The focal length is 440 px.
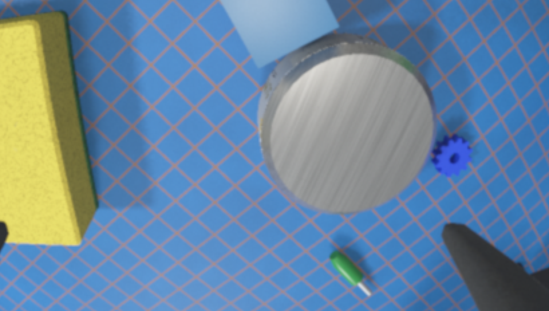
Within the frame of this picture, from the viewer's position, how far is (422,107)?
19.4 cm

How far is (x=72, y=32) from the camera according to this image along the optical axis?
0.199 metres

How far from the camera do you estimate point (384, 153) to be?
0.202 m

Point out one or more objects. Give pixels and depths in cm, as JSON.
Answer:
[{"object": "gear", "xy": [445, 154], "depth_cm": 23.7}, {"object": "cube", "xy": [276, 6], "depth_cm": 16.8}, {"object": "plug", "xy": [348, 271], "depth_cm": 26.1}, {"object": "can", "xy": [346, 123], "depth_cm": 19.4}, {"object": "sponge", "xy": [10, 126], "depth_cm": 17.6}]

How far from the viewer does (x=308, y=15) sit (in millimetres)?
170

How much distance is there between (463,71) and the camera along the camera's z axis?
22.5cm
